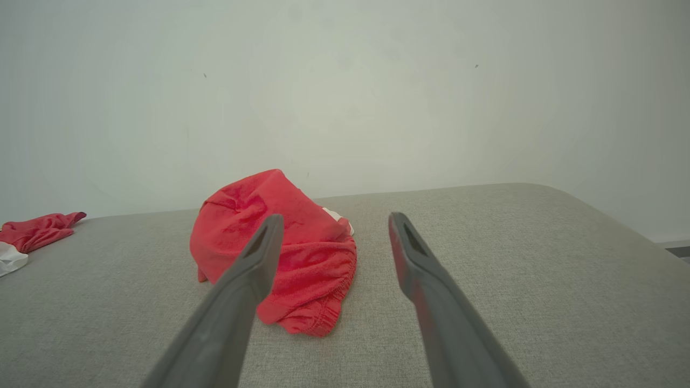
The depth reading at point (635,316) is 0.206 metres.
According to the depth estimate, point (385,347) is 0.208 metres from the camera.
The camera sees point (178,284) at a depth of 0.296 metres.
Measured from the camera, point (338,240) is 0.252 metres away.
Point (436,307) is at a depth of 0.069 metres.
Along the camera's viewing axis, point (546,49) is 0.507 metres out.
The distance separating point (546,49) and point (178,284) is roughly 0.753 metres.
